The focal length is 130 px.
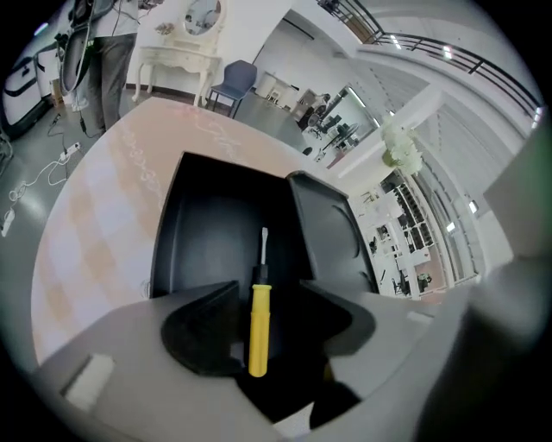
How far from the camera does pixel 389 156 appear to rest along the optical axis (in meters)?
1.391

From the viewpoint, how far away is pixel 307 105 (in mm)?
3678

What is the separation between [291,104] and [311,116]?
1.016 meters

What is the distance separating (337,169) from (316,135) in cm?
455.2

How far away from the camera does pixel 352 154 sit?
164.2 centimetres

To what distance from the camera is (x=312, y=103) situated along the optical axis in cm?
343.6

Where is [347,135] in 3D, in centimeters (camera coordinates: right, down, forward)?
(165.4, -190.6, 240.5)

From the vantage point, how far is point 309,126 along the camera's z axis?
3.837 m

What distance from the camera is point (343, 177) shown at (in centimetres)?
185.5

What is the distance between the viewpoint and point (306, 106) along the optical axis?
3.705 m

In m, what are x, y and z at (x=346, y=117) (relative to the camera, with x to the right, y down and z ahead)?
(4.080, -5.729, 5.656)

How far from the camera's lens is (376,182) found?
1.839 m
